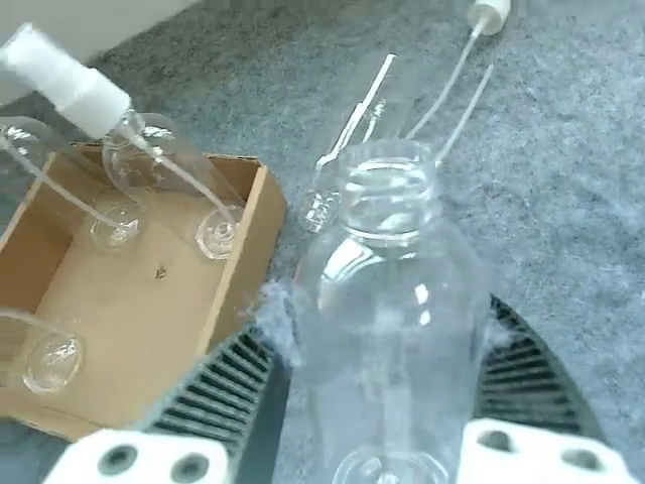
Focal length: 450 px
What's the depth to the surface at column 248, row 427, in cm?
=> 8.9 cm.
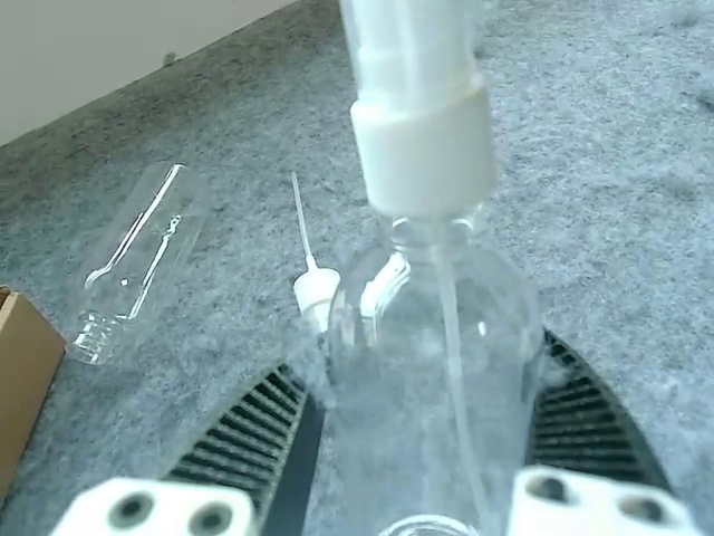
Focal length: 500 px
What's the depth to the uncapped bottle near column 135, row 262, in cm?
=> 28.4 cm.
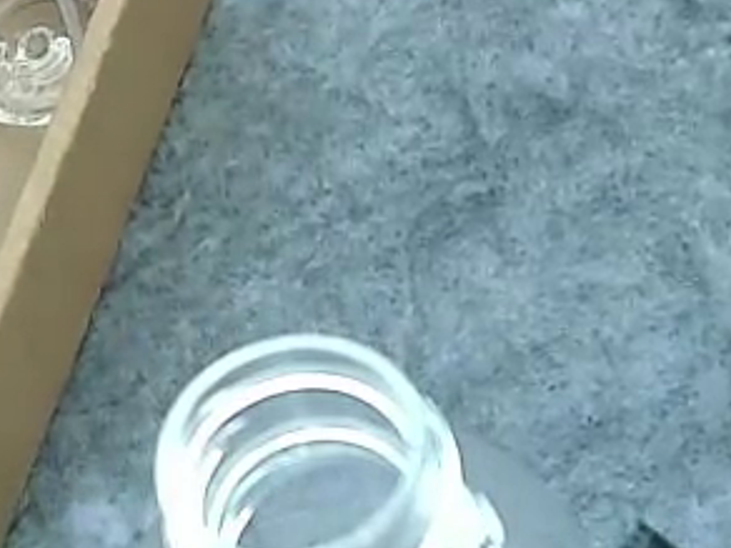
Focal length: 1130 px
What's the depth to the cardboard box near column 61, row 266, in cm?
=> 20.6 cm.
